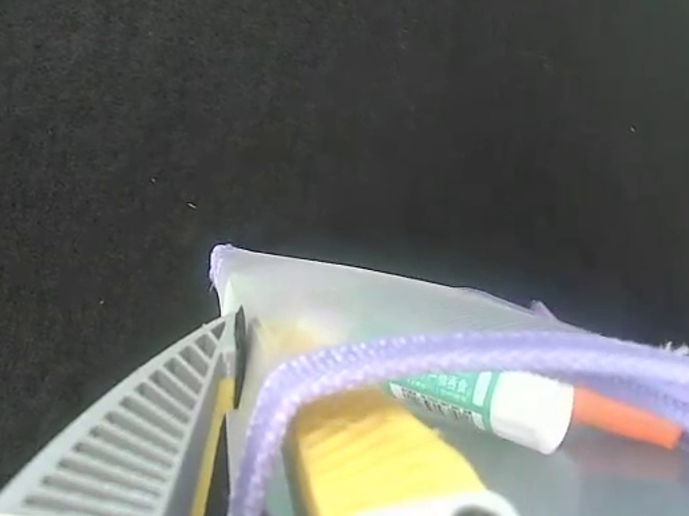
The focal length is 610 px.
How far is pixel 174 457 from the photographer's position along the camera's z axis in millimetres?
94

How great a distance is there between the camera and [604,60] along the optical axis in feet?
1.09

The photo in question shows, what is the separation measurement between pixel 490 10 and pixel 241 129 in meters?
0.14

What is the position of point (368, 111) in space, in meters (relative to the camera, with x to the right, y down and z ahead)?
(0.012, -0.072, 0.297)

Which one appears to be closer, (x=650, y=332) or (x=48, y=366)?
(x=48, y=366)

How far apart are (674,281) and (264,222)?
0.734 ft

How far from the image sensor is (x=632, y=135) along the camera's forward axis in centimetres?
33.6

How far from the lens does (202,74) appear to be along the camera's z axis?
27.5 cm

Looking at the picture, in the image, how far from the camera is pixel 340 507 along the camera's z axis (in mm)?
88

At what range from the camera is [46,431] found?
253 mm

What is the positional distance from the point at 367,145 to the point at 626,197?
0.475 ft

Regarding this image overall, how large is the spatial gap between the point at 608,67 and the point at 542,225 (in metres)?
0.09

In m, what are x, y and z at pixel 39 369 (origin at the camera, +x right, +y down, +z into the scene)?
(-0.129, 0.047, 0.253)

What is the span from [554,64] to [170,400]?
0.29 meters

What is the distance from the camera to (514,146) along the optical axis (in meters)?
0.32

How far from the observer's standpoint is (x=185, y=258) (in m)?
0.27

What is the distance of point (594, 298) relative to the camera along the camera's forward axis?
0.33 meters

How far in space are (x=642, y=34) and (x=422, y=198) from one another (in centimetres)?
15.8

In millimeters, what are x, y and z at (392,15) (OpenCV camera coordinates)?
(24, -120, 301)
